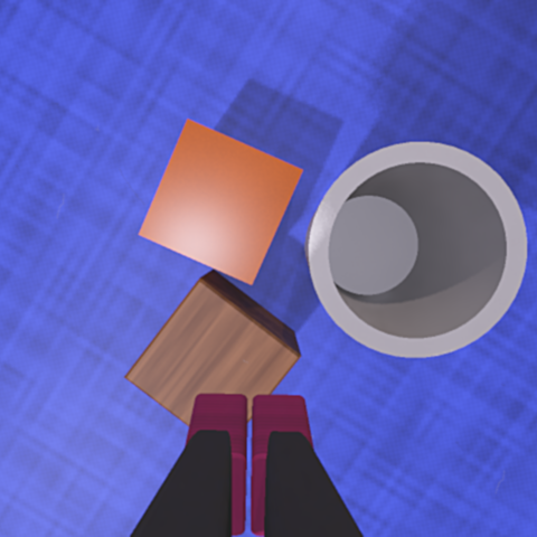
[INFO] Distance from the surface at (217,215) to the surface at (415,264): 73 mm
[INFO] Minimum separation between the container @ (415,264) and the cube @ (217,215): 8 mm
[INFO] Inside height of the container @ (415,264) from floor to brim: 54 mm
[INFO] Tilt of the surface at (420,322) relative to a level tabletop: 86°
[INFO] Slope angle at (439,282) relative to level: 86°
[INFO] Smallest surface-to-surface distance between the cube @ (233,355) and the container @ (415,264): 16 mm
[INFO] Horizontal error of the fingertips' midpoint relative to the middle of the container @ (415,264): 52 mm
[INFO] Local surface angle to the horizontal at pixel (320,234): 0°
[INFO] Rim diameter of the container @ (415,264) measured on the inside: 41 mm
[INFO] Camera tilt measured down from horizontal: 86°
